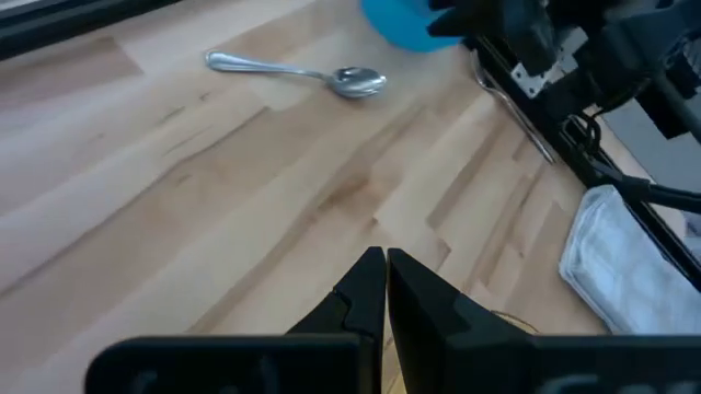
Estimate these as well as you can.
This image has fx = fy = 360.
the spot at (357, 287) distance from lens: 0.076 m
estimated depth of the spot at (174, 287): 0.266 m
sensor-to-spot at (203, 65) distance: 0.341 m
